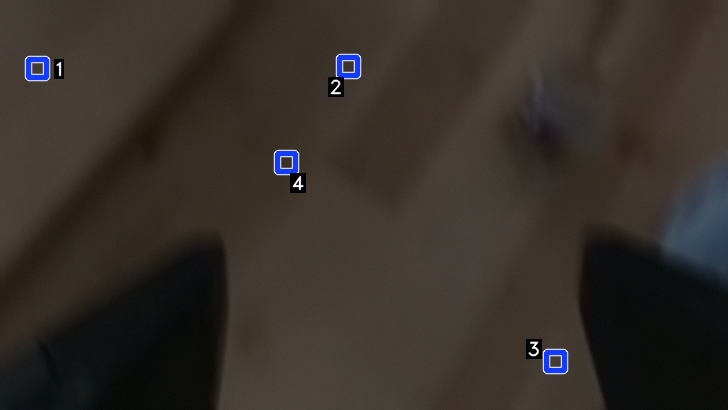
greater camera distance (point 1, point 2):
point 2
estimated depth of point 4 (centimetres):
40.3
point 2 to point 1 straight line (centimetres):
15.6
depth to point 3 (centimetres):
38.7
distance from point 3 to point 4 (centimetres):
15.3
